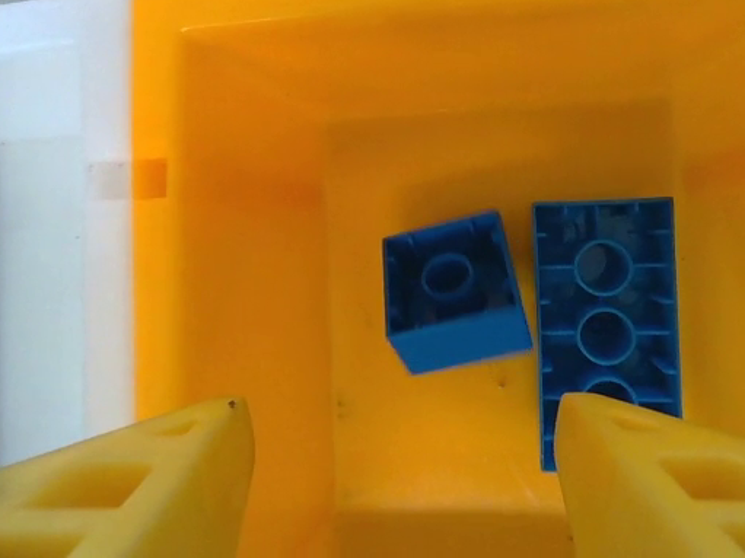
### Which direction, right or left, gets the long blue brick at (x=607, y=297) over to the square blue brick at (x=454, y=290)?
Left

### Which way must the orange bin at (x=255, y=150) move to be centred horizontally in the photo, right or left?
Right

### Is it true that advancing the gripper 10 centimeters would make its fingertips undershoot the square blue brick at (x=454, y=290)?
No

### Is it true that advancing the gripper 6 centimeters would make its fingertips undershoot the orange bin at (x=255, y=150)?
No

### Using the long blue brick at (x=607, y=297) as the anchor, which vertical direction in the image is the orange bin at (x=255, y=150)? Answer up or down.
Up

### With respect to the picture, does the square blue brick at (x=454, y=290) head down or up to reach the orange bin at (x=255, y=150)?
Up

